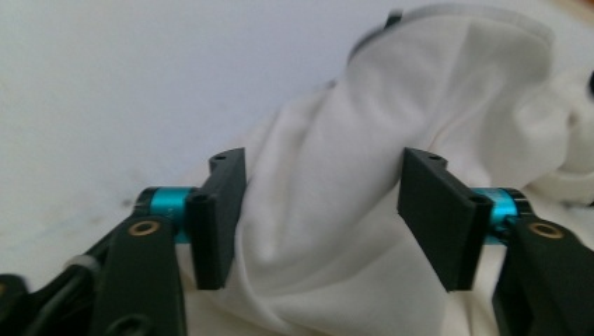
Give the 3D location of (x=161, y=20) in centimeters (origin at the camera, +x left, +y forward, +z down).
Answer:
(8.6, 19.1, -9.3)

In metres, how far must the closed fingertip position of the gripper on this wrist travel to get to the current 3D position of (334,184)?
0.009

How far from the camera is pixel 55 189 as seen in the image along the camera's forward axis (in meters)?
0.125

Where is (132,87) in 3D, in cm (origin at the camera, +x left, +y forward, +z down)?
(8.7, 15.9, -4.2)

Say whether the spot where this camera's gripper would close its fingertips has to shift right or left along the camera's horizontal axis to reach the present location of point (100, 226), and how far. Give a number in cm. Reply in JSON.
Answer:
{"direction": "left", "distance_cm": 8.8}

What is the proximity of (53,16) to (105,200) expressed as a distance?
0.131 metres

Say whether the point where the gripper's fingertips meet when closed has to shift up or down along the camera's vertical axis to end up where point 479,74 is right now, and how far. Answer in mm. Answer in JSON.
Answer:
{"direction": "up", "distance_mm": 48}

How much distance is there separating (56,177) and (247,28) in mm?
139

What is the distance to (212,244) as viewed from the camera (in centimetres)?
7.5

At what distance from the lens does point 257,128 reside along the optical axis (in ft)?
0.515

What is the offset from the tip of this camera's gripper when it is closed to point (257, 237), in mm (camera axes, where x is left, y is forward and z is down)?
(24, -7, 22)

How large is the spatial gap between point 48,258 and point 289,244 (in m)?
0.090

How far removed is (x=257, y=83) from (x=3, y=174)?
4.80 inches

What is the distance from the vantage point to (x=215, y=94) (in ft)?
0.543

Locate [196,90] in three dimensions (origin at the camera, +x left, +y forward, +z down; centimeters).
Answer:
(5.5, 16.5, -4.2)

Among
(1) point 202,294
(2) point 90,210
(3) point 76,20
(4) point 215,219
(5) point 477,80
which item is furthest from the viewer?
(3) point 76,20

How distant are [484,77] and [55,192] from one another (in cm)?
20.1

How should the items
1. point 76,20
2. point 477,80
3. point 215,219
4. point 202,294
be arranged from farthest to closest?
point 76,20, point 477,80, point 202,294, point 215,219

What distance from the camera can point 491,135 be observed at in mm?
153

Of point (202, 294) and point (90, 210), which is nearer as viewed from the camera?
point (202, 294)

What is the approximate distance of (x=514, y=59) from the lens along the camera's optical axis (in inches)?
5.80

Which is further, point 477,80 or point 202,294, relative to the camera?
point 477,80

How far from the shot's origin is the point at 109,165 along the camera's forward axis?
0.134 meters

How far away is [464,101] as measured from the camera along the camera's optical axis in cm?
15.0

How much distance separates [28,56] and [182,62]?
77mm

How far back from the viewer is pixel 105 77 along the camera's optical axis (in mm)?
160

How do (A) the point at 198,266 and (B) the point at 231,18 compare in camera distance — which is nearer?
(A) the point at 198,266
